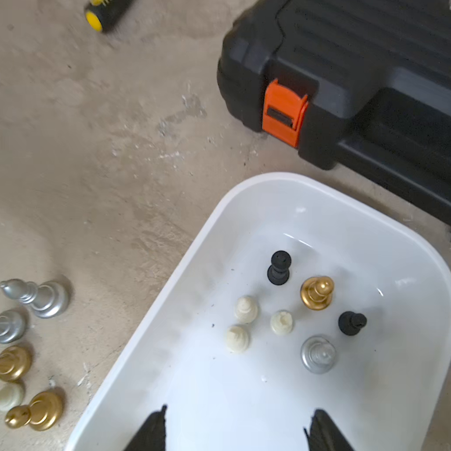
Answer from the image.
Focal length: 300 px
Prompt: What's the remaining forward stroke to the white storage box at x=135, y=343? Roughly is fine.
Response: 7cm.

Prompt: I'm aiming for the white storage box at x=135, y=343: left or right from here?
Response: Left.

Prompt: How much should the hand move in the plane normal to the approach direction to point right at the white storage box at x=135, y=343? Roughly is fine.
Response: Left 6cm; down 3cm.

